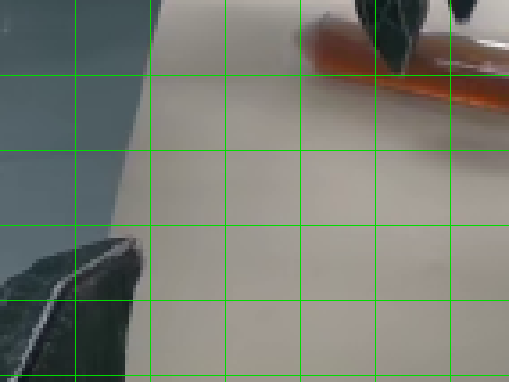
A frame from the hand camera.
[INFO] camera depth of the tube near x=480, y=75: 11.7in
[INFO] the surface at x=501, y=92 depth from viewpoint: 11.6in
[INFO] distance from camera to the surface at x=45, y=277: 3.1in
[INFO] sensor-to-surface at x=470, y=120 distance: 12.0in
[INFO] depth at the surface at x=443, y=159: 11.4in
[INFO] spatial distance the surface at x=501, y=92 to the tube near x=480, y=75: 0.4in
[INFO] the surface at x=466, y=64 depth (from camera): 11.7in
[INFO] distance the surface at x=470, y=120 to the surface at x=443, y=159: 1.1in
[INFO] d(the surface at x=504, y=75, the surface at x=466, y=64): 0.6in
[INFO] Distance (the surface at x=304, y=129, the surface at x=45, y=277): 9.2in
